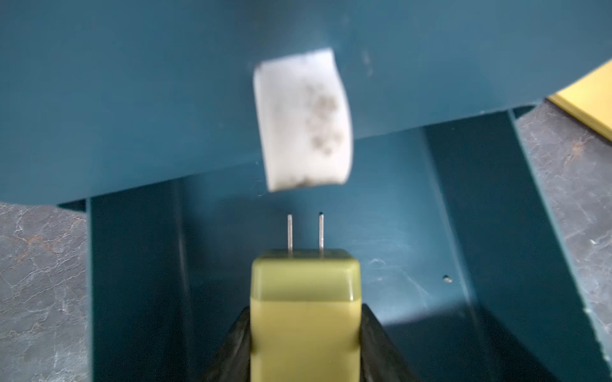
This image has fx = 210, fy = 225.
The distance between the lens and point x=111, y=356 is 85 millimetres.
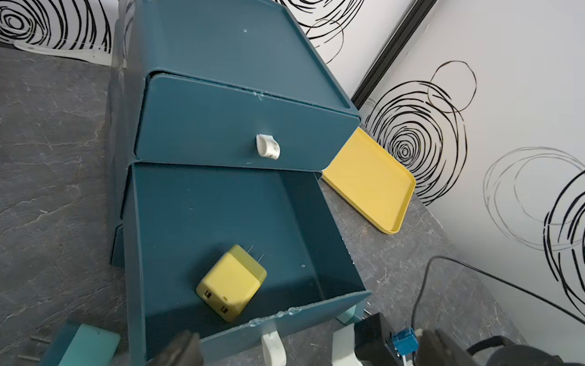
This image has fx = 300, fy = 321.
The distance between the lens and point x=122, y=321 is 299 millimetres.
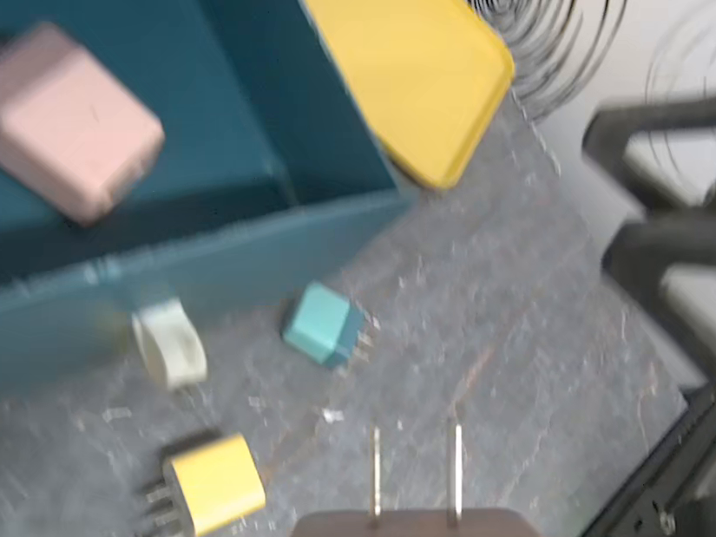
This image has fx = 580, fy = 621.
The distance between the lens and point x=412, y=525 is 84 millimetres.
